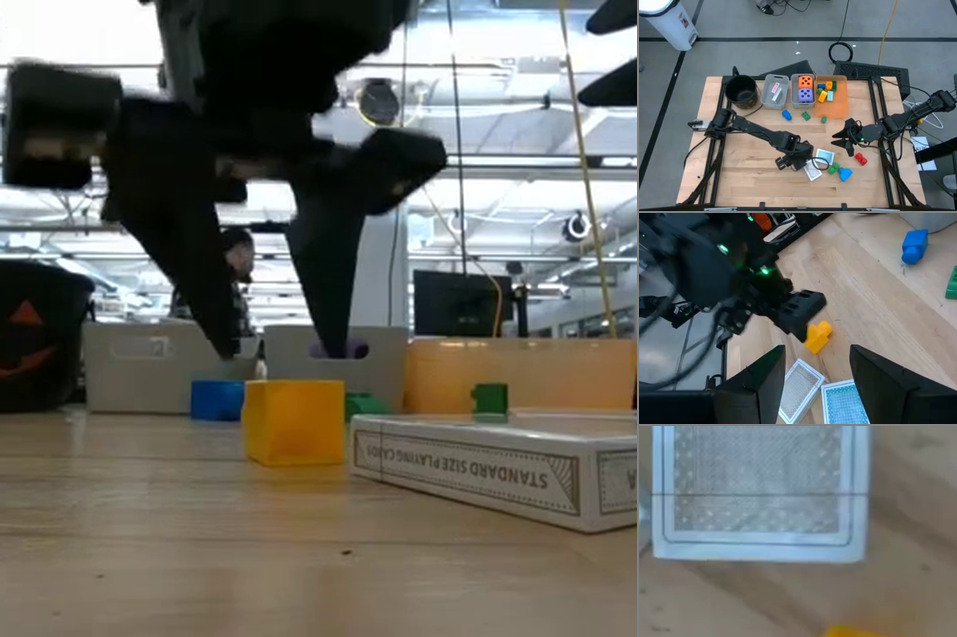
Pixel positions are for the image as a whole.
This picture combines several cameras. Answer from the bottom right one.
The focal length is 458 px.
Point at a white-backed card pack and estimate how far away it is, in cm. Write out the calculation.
Pixel: (759, 447)
Opposite edges: (652, 448), (870, 448)
Size in pixels = 870 − 652 = 218 px
Physical size ≈ 6.6 cm
Depth = focal length × physical size / size in pixels = 458 × 6.6 / 218 = 13.9 cm
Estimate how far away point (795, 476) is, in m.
0.133
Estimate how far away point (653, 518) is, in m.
0.139
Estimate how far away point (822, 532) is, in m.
0.133
